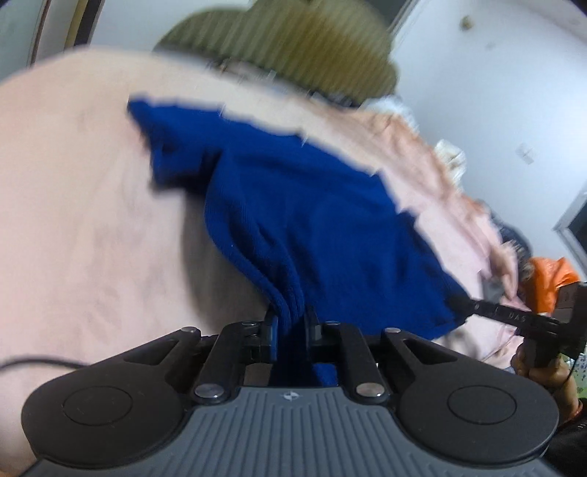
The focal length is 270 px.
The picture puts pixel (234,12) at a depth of 109 cm.
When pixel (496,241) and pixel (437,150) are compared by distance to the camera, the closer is pixel (496,241).
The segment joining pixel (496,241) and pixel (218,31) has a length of 164 cm.
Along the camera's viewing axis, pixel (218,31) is 114 cm out.
